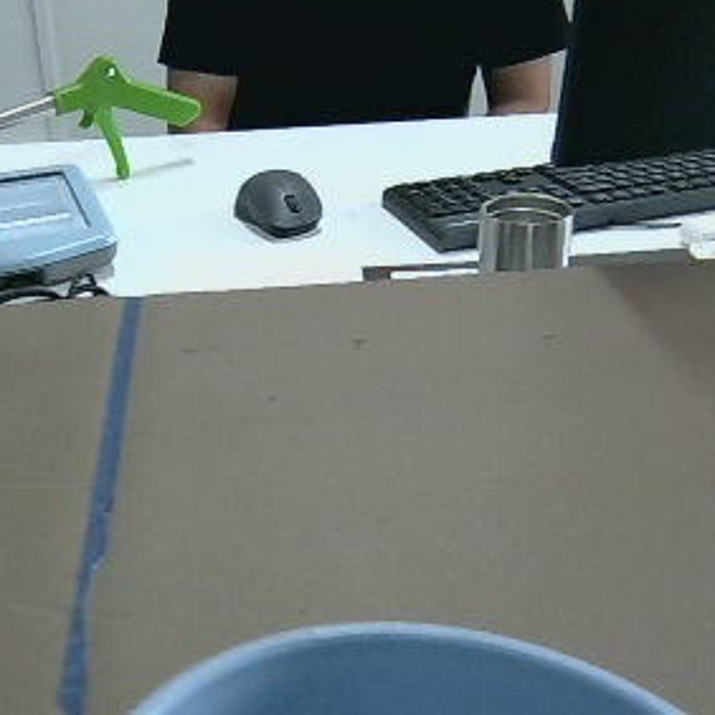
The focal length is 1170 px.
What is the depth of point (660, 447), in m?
0.517
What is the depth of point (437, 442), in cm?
52.7
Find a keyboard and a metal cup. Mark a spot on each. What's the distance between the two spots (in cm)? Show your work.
Keyboard: pixel (630, 191), depth ≈ 104.5 cm
Metal cup: pixel (526, 231), depth ≈ 71.8 cm
Difference across the image ≈ 17.9 cm
Depth difference = 104.5 - 71.8 = 32.7 cm
Distance = √(difference across the image² + depth difference²) = √(17.9² + 32.7²) = 37.3 cm
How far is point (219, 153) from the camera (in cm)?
126.0
